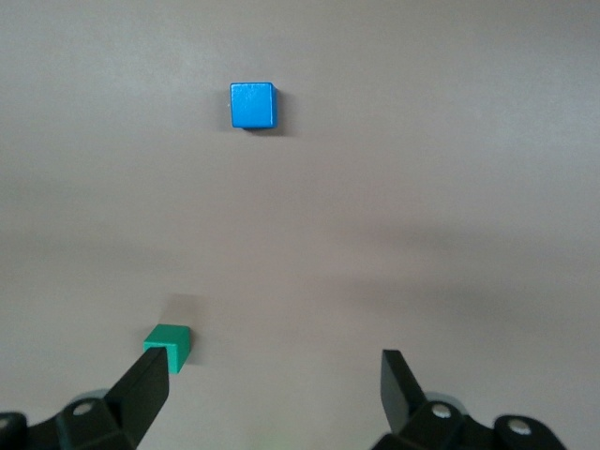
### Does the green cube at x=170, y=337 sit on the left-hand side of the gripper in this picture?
yes

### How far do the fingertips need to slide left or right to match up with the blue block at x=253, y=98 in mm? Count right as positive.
-43

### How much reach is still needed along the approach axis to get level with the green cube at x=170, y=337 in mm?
349

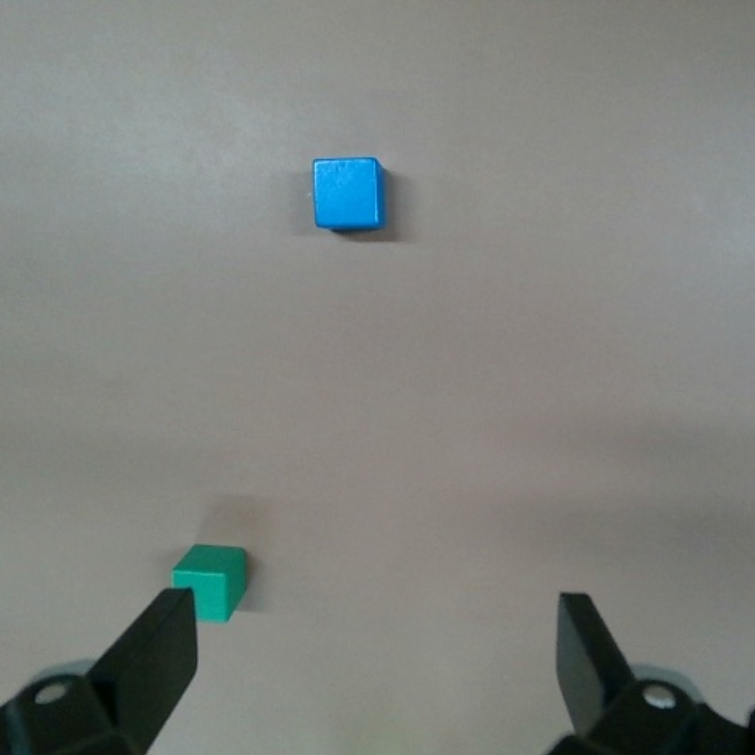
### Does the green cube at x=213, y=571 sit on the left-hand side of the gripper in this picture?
yes

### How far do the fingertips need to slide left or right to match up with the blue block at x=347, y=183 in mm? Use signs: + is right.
-43

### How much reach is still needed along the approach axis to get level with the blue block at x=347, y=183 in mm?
320

